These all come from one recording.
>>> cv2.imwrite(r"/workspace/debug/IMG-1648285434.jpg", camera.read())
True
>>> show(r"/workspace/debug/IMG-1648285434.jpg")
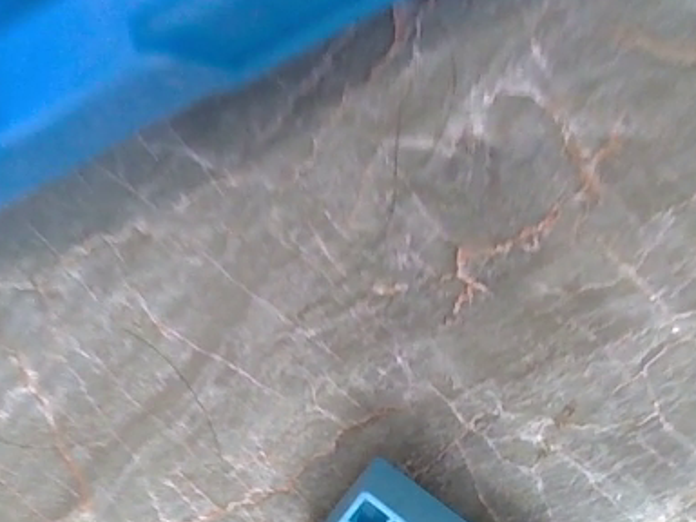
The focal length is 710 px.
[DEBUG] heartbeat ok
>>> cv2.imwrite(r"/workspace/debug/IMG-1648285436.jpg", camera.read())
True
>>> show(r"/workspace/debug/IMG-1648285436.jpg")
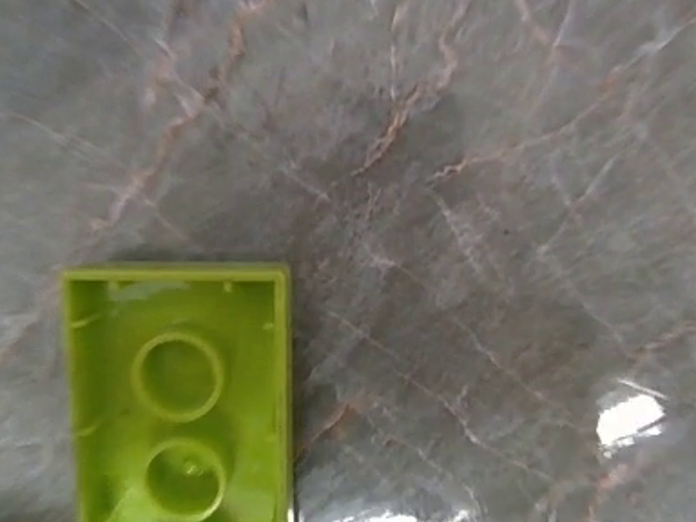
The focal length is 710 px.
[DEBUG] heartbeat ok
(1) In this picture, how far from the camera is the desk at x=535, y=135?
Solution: 10.7 centimeters
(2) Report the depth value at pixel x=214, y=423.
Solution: 10.4 centimeters
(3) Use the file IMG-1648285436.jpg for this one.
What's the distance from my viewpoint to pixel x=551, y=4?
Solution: 10.4 centimeters
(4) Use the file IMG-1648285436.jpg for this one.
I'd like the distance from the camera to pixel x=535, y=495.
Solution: 11.5 centimeters
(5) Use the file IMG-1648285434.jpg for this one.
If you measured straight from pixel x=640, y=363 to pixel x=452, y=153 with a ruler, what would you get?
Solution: 5.7 centimeters
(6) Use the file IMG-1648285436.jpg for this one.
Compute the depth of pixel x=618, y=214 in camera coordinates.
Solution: 10.9 centimeters
